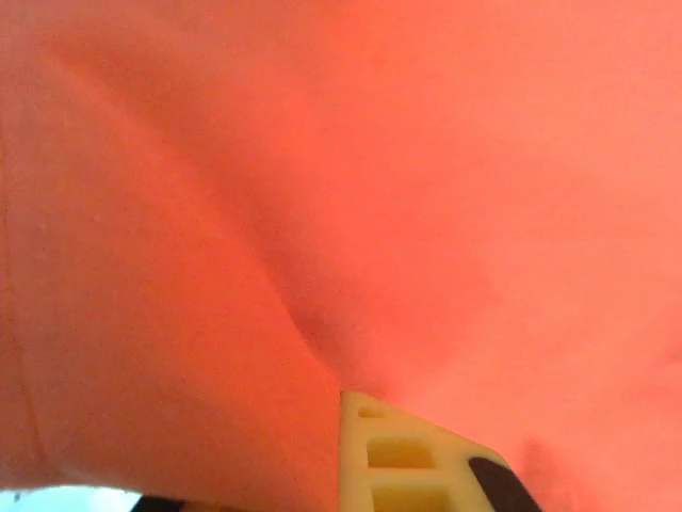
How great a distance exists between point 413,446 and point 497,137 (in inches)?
3.74

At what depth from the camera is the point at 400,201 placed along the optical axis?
0.118m

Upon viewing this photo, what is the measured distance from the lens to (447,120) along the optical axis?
0.120 m

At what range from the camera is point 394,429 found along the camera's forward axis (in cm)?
7.3

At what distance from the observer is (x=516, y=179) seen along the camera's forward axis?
13.0cm

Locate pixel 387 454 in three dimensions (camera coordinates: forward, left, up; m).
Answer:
(0.072, -0.009, -0.034)

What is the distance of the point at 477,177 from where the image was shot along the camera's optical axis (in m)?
0.125

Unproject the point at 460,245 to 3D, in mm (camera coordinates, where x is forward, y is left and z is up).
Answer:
(126, -38, 4)

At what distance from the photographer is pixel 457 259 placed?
0.126 m

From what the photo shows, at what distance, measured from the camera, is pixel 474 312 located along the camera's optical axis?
0.130m

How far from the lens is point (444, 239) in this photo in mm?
124

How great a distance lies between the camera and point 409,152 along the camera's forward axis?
0.118 metres

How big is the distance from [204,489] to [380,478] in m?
0.024

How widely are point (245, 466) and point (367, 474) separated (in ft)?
0.059

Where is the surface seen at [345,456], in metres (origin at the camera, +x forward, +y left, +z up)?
(0.065, -0.002, -0.031)
